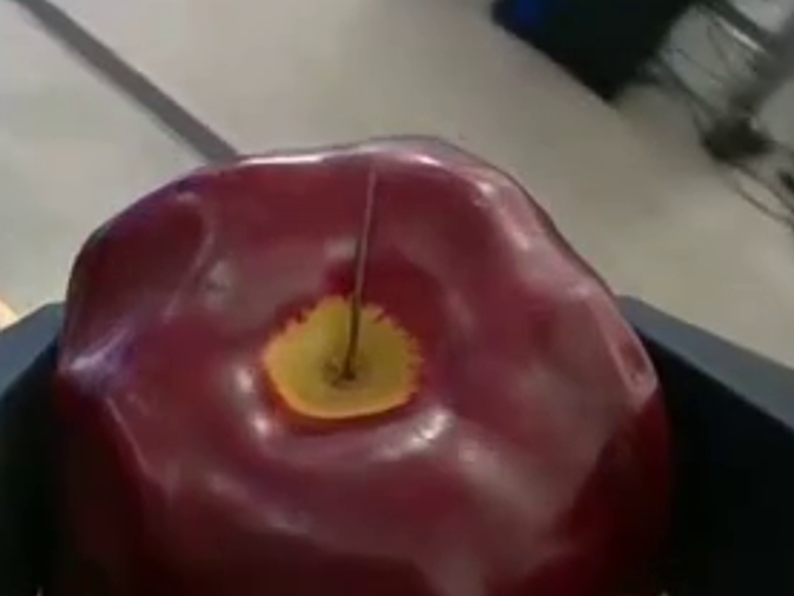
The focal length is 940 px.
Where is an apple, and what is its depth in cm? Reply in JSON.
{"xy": [368, 508], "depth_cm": 7.3}
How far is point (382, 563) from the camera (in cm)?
7.1
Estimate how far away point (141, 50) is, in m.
2.134
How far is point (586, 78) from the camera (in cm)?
272.5
